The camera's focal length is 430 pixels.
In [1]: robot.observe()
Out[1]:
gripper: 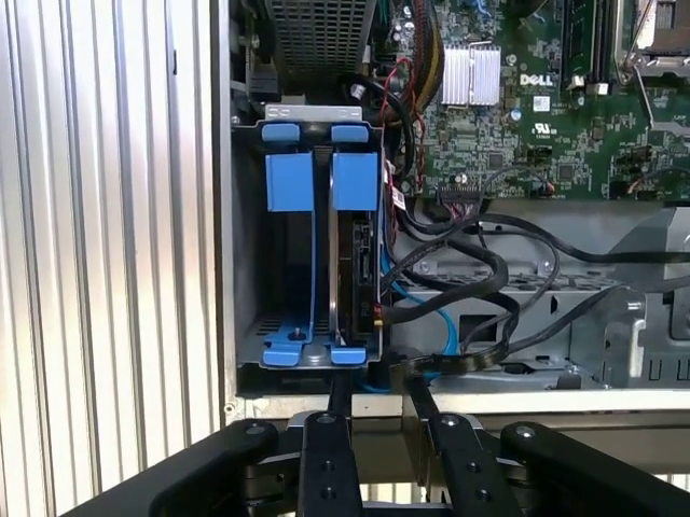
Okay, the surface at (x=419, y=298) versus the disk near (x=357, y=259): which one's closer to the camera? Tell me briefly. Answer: The disk near (x=357, y=259) is closer to the camera.
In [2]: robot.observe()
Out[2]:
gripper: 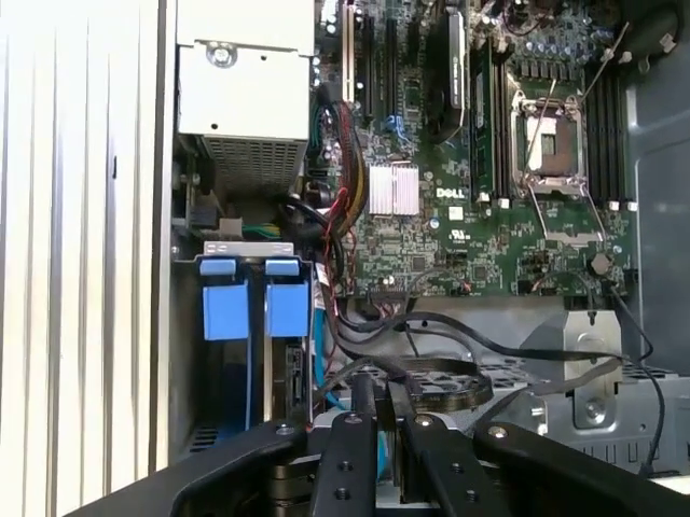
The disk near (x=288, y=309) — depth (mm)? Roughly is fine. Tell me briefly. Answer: Close to 214 mm.
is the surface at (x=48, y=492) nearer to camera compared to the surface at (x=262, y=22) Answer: No.
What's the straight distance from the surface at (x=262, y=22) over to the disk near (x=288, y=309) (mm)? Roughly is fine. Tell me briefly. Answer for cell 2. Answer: roughly 143 mm
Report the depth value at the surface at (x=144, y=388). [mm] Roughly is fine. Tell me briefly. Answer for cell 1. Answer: About 355 mm.
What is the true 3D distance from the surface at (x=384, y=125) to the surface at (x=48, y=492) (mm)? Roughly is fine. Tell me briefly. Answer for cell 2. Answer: Approximately 398 mm.
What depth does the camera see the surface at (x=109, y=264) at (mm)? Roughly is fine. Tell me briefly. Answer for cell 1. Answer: 345 mm.
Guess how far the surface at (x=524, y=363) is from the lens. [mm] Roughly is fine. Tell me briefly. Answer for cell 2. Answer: Maybe 352 mm.
